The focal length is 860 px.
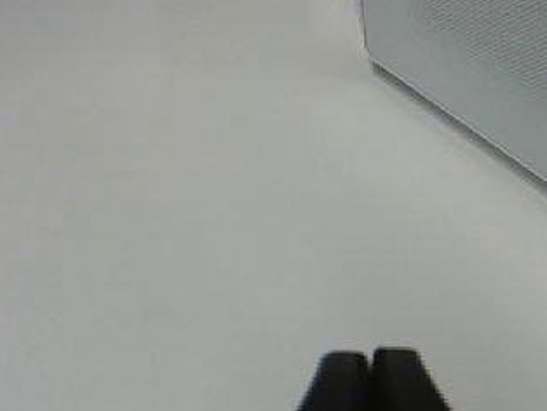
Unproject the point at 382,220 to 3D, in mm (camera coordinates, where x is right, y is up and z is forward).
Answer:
(56, -8, 441)

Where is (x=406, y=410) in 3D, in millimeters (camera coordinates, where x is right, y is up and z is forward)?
(15, -23, 97)

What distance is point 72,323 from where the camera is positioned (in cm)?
43.2

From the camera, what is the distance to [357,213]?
1.469ft

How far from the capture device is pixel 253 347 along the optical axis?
403 mm

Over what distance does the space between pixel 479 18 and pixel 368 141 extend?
10.3 cm

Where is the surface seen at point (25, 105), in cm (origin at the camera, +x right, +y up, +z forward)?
(-15.2, 6.2, 55.3)

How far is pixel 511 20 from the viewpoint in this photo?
38.7 centimetres

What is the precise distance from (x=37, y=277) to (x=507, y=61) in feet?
0.85

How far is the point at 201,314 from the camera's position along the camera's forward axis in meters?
0.42

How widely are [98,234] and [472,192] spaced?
199mm

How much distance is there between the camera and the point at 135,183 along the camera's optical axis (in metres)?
0.49

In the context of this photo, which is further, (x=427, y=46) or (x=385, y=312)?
(x=427, y=46)

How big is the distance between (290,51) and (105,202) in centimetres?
15.4

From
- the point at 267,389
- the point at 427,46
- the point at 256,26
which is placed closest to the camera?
the point at 267,389

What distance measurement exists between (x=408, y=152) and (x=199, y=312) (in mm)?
145

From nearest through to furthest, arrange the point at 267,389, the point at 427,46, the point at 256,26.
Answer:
the point at 267,389
the point at 427,46
the point at 256,26

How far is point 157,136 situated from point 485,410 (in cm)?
25.4

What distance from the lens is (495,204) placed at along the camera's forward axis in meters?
0.44

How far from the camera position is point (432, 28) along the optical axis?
451 mm

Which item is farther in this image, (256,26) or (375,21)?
(256,26)

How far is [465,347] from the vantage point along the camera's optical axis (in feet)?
1.26
